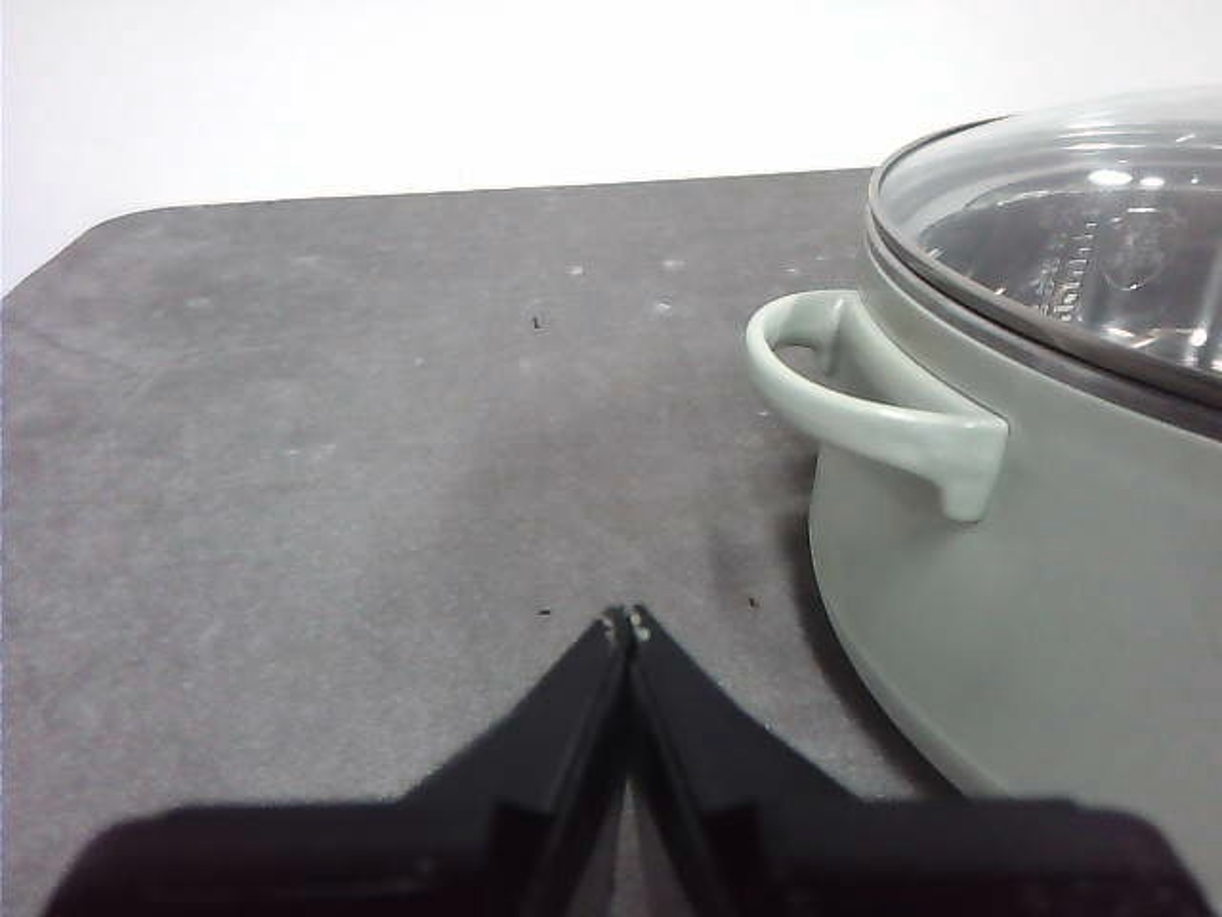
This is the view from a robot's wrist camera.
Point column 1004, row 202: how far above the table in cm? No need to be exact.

12 cm

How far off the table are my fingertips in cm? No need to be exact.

12 cm

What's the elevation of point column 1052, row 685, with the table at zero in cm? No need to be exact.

6 cm

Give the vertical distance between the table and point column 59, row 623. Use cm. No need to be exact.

0 cm

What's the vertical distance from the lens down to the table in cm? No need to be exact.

21 cm

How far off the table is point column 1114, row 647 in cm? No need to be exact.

8 cm

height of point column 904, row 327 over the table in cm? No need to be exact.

13 cm

